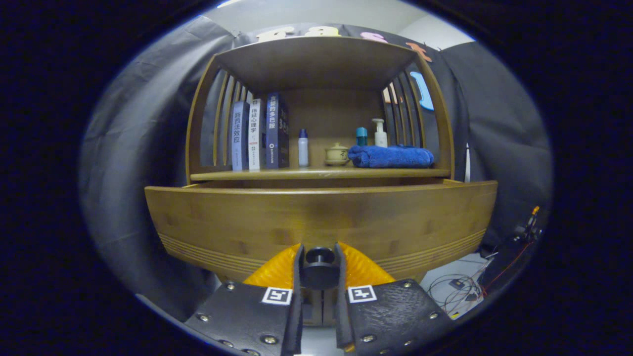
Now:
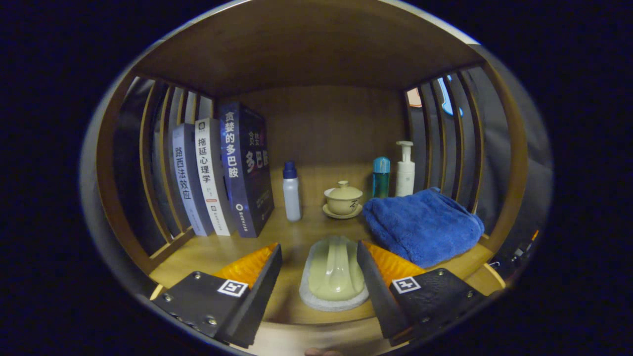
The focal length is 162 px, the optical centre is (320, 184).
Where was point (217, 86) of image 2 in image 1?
[262, 85]
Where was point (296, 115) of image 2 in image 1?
[308, 107]
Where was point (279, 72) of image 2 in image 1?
[299, 79]
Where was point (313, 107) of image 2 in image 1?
[319, 102]
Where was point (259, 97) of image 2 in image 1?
[285, 94]
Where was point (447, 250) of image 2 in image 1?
[392, 152]
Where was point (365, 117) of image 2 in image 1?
[352, 109]
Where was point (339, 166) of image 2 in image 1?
[335, 138]
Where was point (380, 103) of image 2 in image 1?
[363, 100]
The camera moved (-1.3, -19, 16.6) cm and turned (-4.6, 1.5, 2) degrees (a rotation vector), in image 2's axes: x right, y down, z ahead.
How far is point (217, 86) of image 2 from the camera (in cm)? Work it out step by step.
Same point in image 1: (262, 85)
Lens distortion: too large to triangulate
Depth by eye ≈ 25.1 cm
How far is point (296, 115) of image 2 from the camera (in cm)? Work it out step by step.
Same point in image 1: (308, 107)
Lens distortion: too large to triangulate
Depth by eye ≈ 35.2 cm
